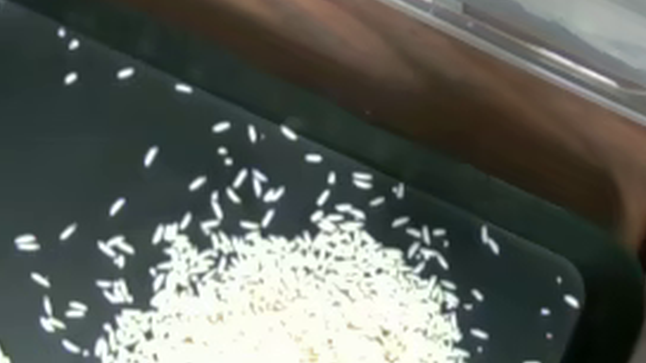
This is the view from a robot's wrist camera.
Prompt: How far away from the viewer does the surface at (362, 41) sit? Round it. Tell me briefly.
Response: Relative to the camera, the surface at (362, 41) sits at a depth of 12 inches.

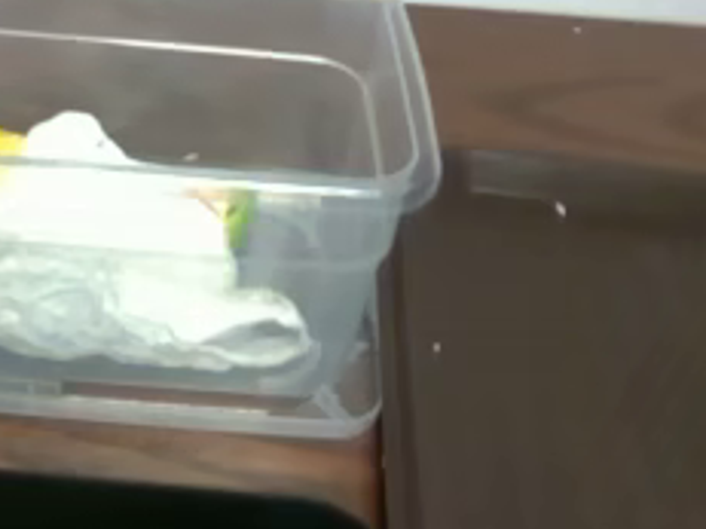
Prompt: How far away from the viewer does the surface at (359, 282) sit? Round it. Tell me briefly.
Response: Relative to the camera, the surface at (359, 282) sits at a depth of 12 inches.

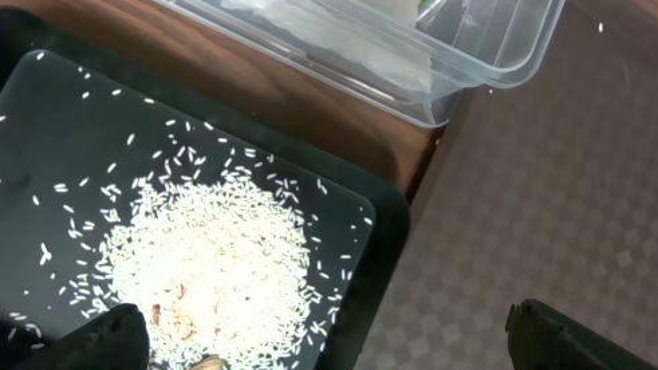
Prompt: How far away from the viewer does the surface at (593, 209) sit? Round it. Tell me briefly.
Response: Relative to the camera, the surface at (593, 209) sits at a depth of 13 inches.

